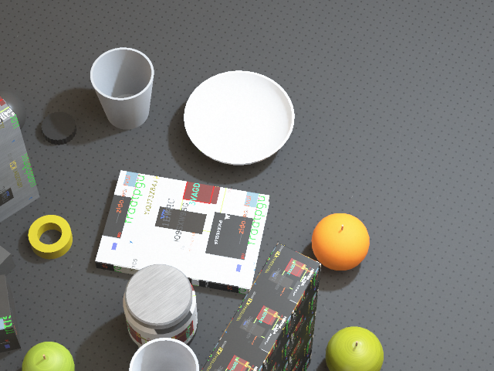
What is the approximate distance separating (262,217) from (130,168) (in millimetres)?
198

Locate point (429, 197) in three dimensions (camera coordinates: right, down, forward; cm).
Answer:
(24.3, 1.6, 171.1)

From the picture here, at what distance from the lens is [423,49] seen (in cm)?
183.2

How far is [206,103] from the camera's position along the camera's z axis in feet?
5.792

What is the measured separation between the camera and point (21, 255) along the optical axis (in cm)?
166.9

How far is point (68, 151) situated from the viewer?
1748 millimetres

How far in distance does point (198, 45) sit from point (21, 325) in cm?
48.4

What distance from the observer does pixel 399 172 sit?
5.675 ft

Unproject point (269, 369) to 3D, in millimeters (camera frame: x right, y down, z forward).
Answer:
(24, 193, 1347)

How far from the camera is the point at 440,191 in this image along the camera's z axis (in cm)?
171.5

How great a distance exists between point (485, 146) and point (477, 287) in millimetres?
214

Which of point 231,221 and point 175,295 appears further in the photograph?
point 231,221

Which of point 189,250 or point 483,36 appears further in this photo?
point 483,36

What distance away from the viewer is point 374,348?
5.053 feet

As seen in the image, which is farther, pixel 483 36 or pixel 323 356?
pixel 483 36

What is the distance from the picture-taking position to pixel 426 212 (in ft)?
5.575

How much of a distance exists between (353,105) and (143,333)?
0.466m
